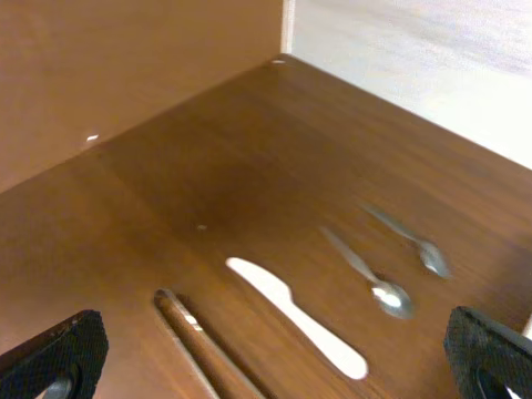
> If this photo were placed immediately to the right of another photo, would the white plastic knife at pixel [348, 360] be closer to the join than to this photo's outer edge?
no
> To slip past the white plastic knife at pixel [348, 360] without contact, should the gripper travel along the right or left part of the frame?
left
